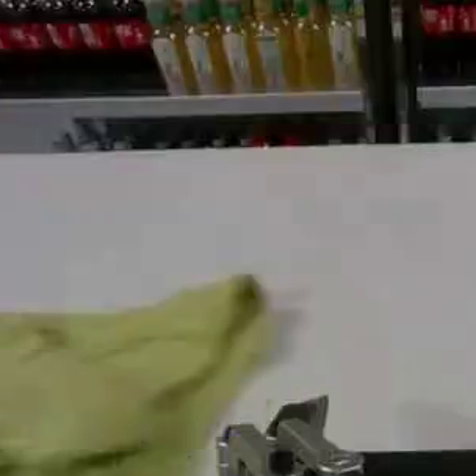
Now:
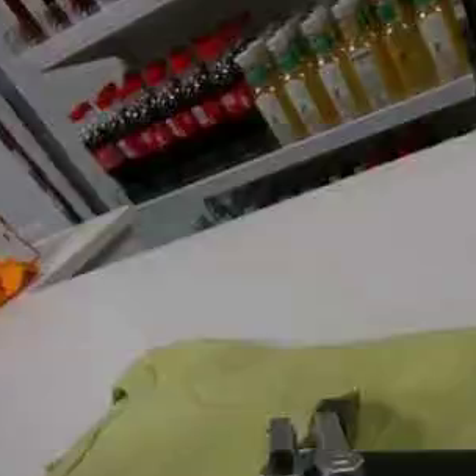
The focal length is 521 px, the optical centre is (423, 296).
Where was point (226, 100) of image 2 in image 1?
[120, 30]
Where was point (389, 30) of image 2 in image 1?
[300, 24]
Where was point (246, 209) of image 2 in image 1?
[117, 144]
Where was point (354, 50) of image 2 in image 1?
[263, 30]
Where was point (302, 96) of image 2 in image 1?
[202, 54]
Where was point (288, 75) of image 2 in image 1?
[192, 29]
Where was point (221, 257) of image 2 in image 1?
[58, 182]
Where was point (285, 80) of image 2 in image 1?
[188, 32]
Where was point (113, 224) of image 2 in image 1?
out of view
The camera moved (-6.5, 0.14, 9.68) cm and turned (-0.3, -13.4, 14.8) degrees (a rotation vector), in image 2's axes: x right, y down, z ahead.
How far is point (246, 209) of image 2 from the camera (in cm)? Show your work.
In image 1: (117, 144)
Lens distortion: small
Corrected for the turn = (117, 144) rotated by (0.3, 13.4, -14.8) degrees = (237, 217)
Disparity in x = 237 − 246 = -9 px, too small to triangulate
Estimated depth ≈ 128.1 cm
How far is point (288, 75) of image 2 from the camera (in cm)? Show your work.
In image 1: (192, 29)
Lens distortion: small
Corrected for the turn = (192, 29) rotated by (0.3, 13.4, -14.8) degrees = (271, 95)
Disparity in y = 95 − 75 = 20 px
Pixels from centre = 95 − 296 = -201 px
Depth = (focal length × move down − pixels from centre × move ahead) / disparity = (521 × 0.14 − (-201) × 9.68) / 20 = (72.94 − (-1945.68)) / 20 = 2018.62 / 20 = 100.9 cm
